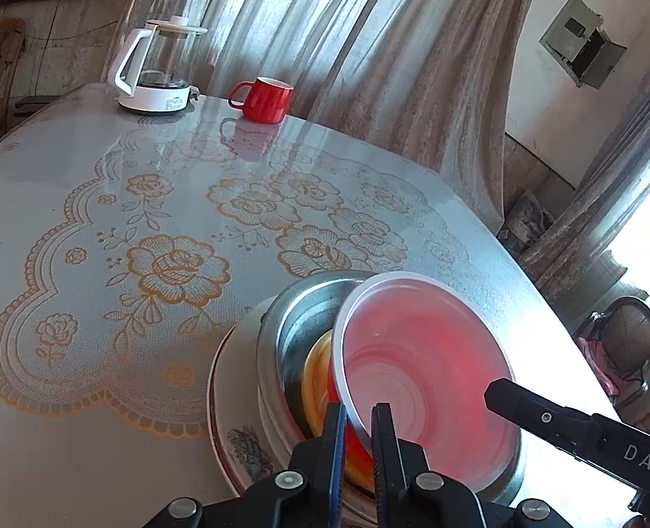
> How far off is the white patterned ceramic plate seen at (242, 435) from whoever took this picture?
Roughly 146 mm from the viewpoint.
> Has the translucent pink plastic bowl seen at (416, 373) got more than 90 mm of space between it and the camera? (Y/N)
Y.
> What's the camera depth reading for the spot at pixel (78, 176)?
311 mm from the camera.
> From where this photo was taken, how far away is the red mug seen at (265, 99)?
The camera is 629 mm from the red mug seen at (265, 99).
